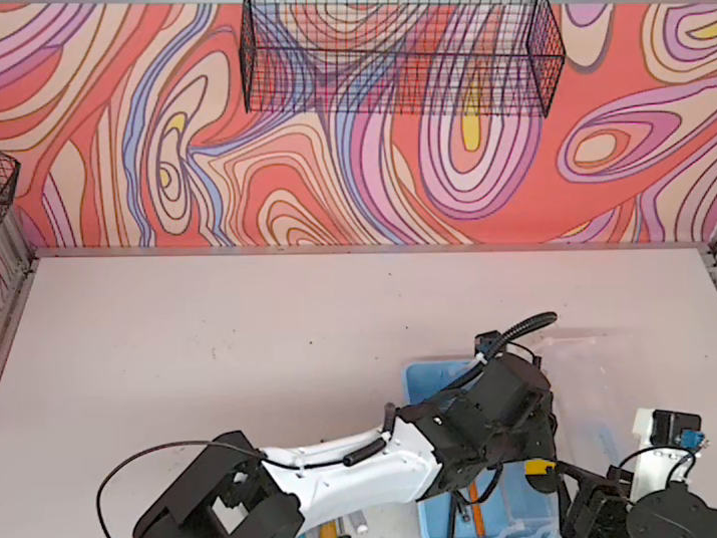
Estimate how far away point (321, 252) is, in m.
1.27
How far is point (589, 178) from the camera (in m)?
1.18
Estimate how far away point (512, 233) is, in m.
1.27
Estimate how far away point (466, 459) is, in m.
0.69
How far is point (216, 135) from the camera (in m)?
1.11
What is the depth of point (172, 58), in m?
1.02
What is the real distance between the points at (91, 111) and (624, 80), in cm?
77.5
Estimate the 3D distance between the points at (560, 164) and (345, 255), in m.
0.38
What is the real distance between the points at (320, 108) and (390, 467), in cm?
65.1
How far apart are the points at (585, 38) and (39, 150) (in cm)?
81.1
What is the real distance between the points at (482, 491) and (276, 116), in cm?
62.3
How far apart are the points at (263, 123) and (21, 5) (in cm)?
35.2
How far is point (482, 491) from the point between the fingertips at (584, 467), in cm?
12.0
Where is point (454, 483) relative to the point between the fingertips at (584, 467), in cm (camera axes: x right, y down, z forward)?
-13.4, 0.7, -4.0
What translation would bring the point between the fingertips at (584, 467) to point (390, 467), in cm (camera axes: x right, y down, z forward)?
-19.9, -2.2, -11.3
